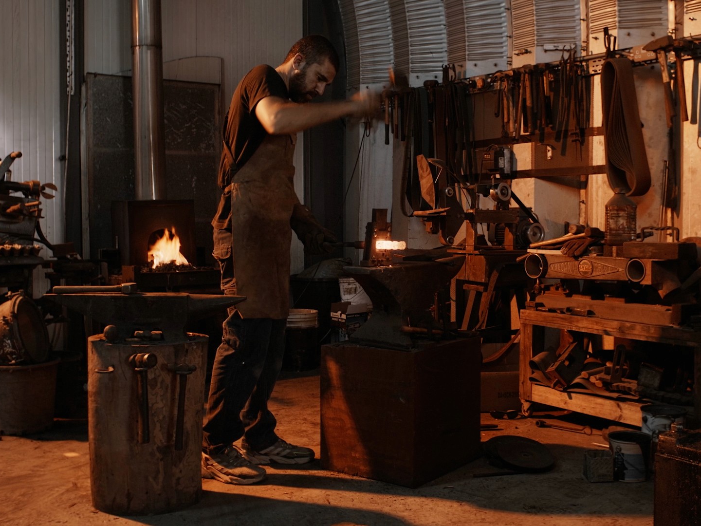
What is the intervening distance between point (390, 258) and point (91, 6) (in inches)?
162

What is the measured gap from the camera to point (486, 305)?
509cm

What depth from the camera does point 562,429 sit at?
4.25 meters

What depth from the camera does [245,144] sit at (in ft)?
11.3

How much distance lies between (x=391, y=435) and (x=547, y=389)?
4.49 ft

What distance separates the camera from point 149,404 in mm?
2909

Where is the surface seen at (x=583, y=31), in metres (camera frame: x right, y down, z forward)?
(1.62, -1.61, 5.45)

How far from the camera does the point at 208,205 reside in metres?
6.78

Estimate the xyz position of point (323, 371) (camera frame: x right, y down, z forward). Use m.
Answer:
(-0.12, 0.49, 3.53)

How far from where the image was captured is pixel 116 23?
21.3ft

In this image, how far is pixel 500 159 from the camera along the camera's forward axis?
5.70 metres

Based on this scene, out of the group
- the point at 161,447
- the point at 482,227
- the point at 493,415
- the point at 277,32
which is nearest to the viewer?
the point at 161,447

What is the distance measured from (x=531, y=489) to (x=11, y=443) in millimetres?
2638

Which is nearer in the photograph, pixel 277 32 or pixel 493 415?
pixel 493 415

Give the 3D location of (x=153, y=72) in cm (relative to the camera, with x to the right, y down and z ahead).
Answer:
(-153, -148, 618)

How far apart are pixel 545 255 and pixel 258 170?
1792 mm

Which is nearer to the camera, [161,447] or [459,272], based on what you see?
[161,447]

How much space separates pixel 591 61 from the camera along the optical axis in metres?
5.29

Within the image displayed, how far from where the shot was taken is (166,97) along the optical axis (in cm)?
657

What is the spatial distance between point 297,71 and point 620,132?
2355mm

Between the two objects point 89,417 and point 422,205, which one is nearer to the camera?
point 89,417

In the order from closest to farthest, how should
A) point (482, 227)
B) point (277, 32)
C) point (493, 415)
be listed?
1. point (493, 415)
2. point (482, 227)
3. point (277, 32)

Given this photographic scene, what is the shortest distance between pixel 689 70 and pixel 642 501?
9.05 ft
